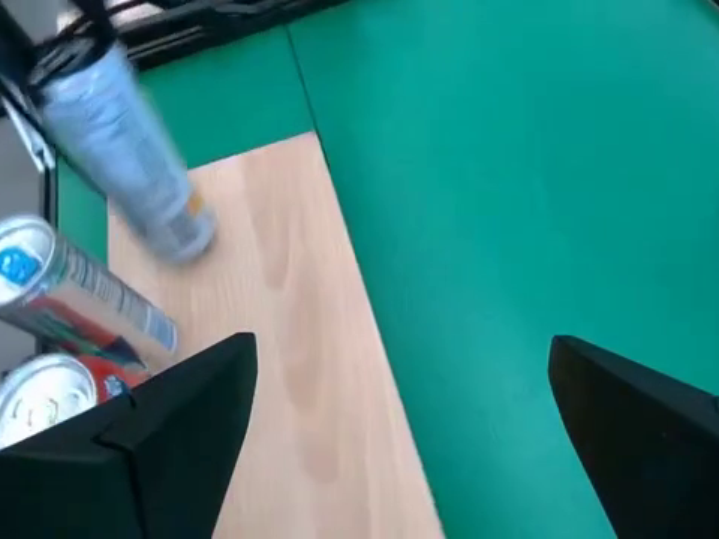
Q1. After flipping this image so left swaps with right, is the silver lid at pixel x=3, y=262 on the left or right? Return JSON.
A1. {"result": "right"}

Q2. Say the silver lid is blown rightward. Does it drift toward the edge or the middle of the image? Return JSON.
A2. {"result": "the middle"}

